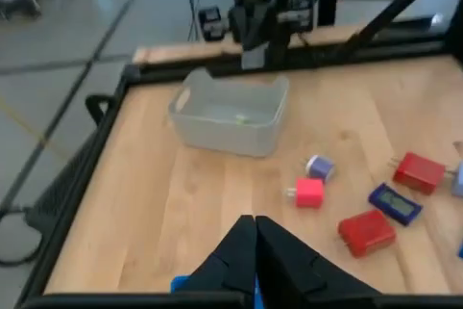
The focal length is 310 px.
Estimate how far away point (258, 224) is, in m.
0.096
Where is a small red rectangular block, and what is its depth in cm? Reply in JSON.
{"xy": [420, 172], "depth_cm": 44.9}
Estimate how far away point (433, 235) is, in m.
0.415
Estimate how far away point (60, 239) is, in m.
0.493
